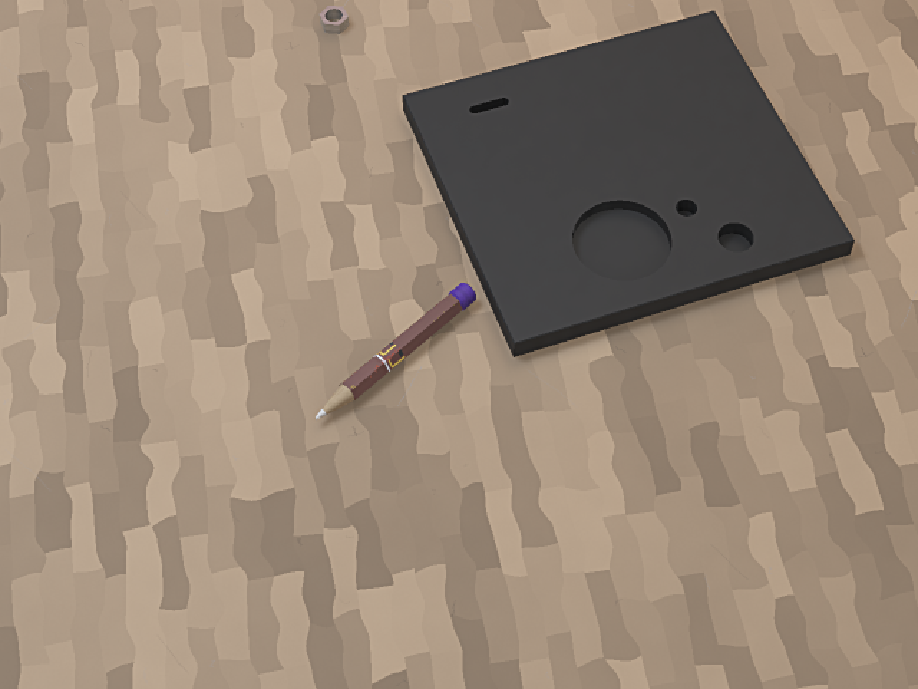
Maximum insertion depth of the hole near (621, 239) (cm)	0.6
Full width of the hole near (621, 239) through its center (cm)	4.5
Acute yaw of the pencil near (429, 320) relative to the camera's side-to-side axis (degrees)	45
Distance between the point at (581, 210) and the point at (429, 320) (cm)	9.1
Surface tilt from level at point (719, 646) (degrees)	0
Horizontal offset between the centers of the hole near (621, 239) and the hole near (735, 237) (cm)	5.2
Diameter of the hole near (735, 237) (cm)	1.6
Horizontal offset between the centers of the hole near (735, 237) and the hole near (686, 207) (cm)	2.7
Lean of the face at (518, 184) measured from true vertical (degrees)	90
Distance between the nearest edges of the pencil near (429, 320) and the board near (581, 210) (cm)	0.5
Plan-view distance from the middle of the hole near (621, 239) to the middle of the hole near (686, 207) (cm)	3.6
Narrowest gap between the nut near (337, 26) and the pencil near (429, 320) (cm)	16.9
